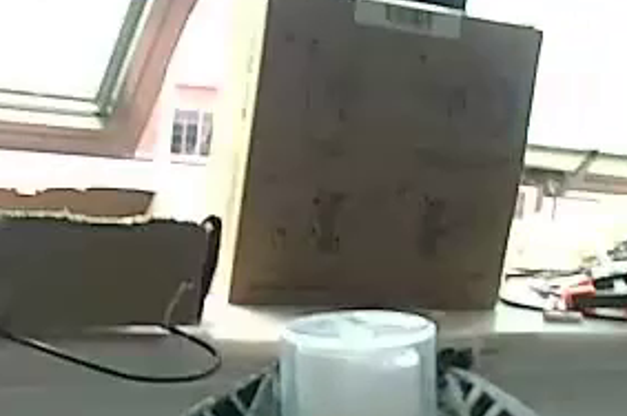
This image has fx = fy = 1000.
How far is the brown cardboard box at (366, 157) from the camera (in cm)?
61.3
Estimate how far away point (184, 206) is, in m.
0.481
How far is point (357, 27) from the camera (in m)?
0.554
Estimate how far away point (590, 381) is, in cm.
62.1
